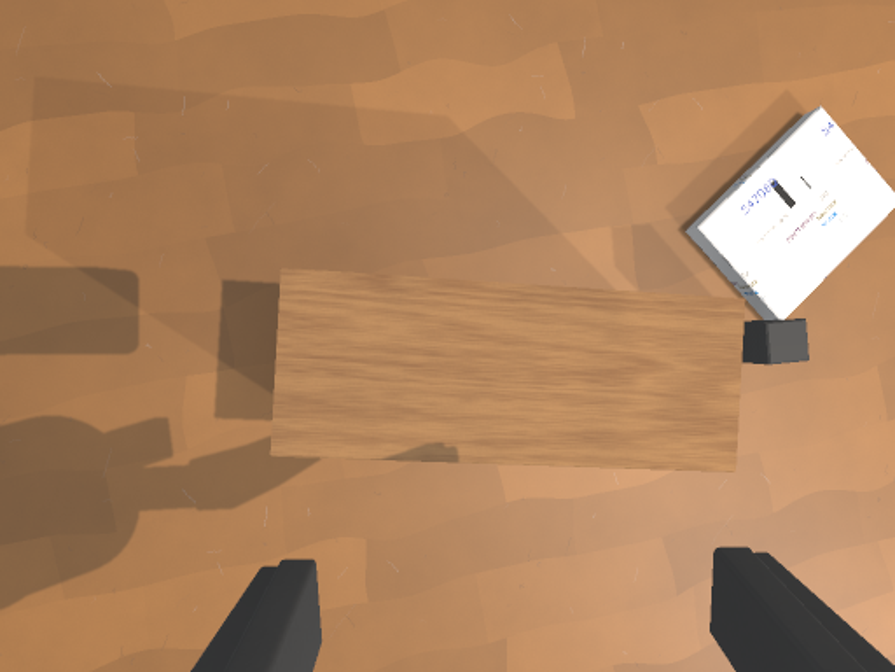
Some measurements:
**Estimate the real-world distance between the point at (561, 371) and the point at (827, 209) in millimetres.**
205

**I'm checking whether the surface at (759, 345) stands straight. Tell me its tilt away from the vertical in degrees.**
2

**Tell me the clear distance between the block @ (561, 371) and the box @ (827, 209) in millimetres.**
49

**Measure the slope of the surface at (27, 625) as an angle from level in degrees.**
0

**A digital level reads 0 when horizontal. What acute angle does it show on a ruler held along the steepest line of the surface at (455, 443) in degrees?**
0

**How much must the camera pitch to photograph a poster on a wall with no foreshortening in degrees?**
84

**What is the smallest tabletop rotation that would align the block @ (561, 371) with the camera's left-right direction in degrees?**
3

